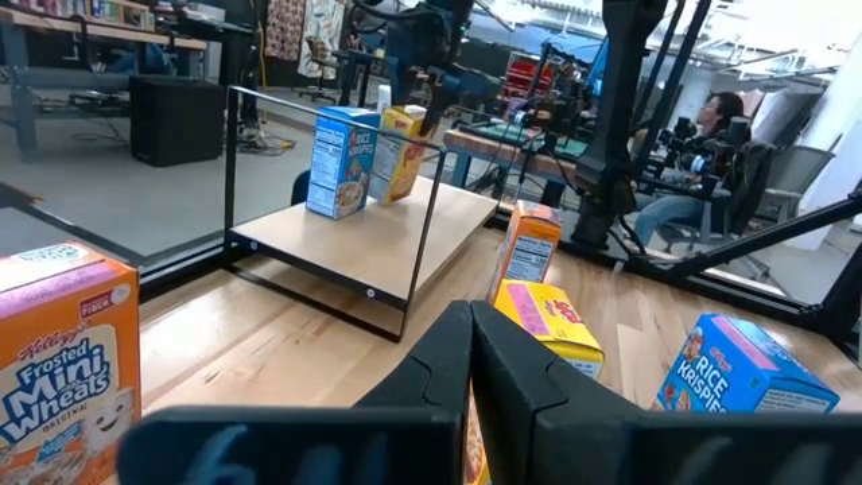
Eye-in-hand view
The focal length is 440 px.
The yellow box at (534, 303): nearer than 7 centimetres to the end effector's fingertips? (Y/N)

N

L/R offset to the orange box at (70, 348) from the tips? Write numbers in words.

Left sixteen centimetres

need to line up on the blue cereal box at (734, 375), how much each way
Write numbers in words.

Right seventeen centimetres, down eleven centimetres

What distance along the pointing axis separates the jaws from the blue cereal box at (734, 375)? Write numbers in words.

Twelve centimetres

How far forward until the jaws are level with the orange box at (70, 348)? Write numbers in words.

Six centimetres

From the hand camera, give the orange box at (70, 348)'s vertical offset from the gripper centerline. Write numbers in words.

Down five centimetres

